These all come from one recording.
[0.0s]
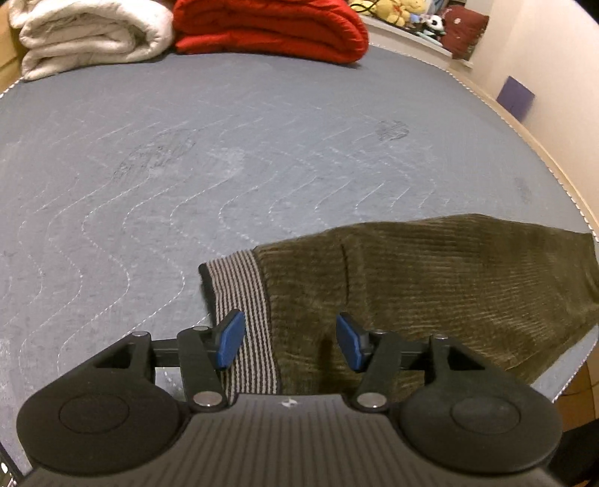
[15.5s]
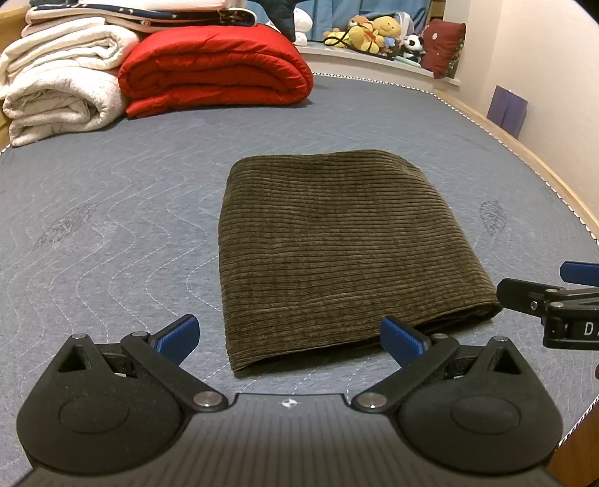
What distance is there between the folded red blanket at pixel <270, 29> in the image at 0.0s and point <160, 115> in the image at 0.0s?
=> 48.1 cm.
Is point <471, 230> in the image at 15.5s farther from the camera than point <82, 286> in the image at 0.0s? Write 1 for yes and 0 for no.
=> 1
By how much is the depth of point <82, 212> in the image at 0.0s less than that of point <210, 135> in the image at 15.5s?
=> 35.4 cm.
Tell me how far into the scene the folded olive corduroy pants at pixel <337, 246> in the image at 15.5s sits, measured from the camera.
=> 28.8 cm.
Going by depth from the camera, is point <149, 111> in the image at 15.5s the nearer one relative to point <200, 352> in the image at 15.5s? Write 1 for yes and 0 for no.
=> 0
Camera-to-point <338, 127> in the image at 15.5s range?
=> 68.3 cm.
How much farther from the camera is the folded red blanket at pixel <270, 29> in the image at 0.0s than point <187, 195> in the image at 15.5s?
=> 16.7 cm.
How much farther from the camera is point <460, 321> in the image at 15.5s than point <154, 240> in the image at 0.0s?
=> 4.4 cm.
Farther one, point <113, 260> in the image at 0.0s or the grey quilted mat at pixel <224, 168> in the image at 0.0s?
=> The grey quilted mat at pixel <224, 168> in the image at 0.0s.
